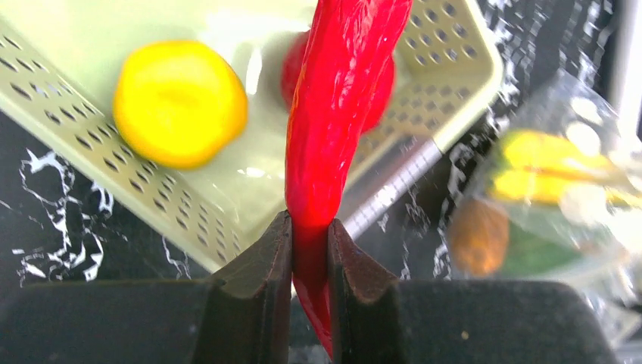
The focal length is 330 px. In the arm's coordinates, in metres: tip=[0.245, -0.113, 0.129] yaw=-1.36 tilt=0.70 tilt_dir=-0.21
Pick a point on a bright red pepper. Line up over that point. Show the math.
Bright red pepper: pixel (357, 26)
Spot straight below the gripper: (263, 174)
Error right in the image ≈ 0.004 m
Error up in the image ≈ 0.077 m
Image right, in the arm's axes = (cos(yaw), sin(yaw)) = (cos(-1.36), sin(-1.36)) = (0.209, -0.978)
Image up, in the arm's axes = (-sin(yaw), cos(yaw)) = (0.978, 0.209)
Move = error right × image right + error up × image up = 0.004 × (0.209, -0.978) + 0.077 × (0.978, 0.209) = (0.076, 0.012) m
Goal = tip + move = (0.245, -0.113) + (0.076, 0.012) = (0.321, -0.101) m
Distance to move = √(0.076² + 0.012²) = 0.077 m
Lined up to begin with (within 0.02 m)? 0.077 ≥ 0.02, so no
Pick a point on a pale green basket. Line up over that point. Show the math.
Pale green basket: pixel (244, 33)
Spot straight below the gripper: (263, 174)
Error right in the image ≈ -0.011 m
Error up in the image ≈ 0.098 m
Image right, in the arm's axes = (cos(yaw), sin(yaw)) = (cos(-1.36), sin(-1.36)) = (0.209, -0.978)
Image up, in the arm's axes = (-sin(yaw), cos(yaw)) = (0.978, 0.209)
Move = error right × image right + error up × image up = -0.011 × (0.209, -0.978) + 0.098 × (0.978, 0.209) = (0.094, 0.031) m
Goal = tip + move = (0.245, -0.113) + (0.094, 0.031) = (0.339, -0.082) m
Distance to move = √(0.094² + 0.031²) = 0.099 m
Lined up to begin with (within 0.02 m)? 0.099 ≥ 0.02, so no
